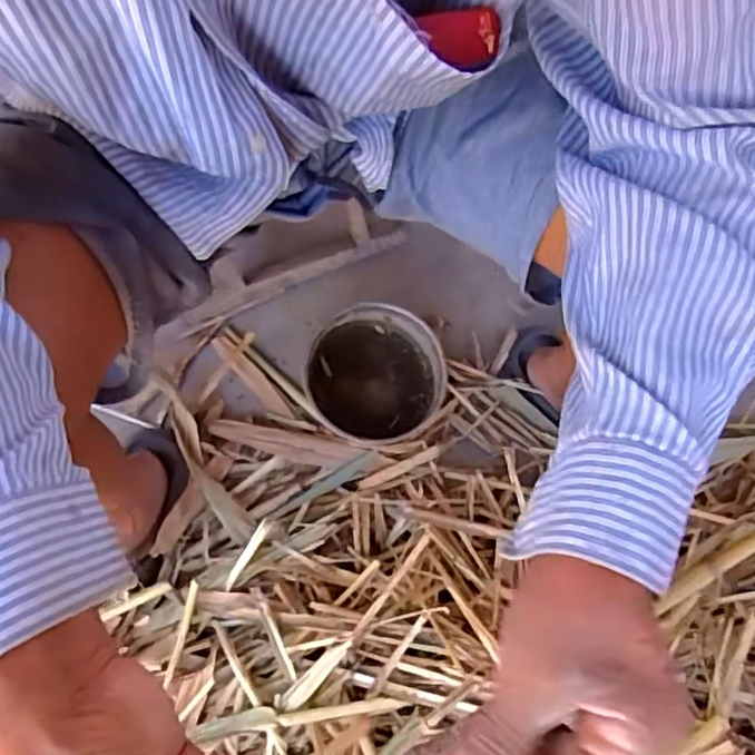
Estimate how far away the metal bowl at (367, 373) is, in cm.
80.8
